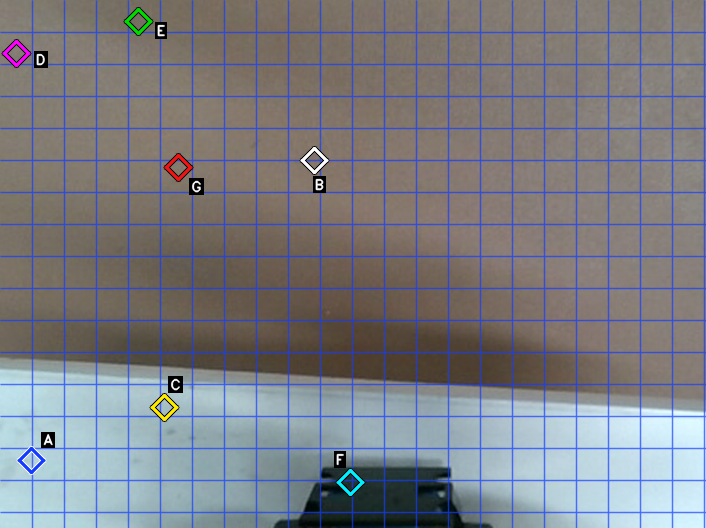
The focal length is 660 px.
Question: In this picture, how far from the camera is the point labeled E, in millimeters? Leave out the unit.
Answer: 323

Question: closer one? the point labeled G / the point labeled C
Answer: point labeled C

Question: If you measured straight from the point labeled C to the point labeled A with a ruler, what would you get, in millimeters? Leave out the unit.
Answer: 39

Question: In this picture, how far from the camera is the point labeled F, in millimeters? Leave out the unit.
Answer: 147

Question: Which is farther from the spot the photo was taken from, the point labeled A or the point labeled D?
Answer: point labeled D

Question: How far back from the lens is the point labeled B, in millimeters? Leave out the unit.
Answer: 312

